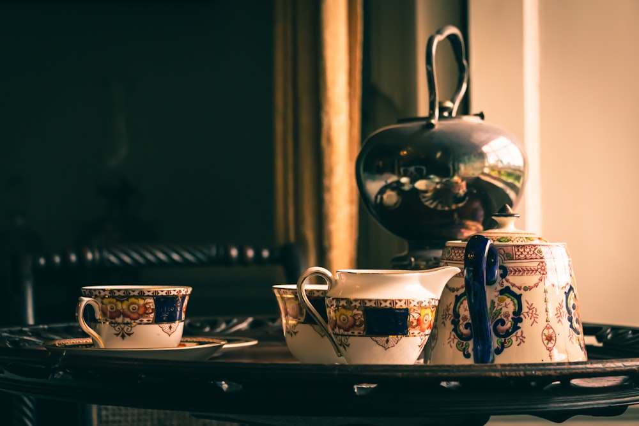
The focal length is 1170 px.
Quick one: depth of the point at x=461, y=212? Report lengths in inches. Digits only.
46.5
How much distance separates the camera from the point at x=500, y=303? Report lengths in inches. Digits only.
37.7
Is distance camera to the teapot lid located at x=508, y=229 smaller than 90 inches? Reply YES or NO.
YES
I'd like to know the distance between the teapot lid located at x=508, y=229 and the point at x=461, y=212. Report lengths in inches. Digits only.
7.3
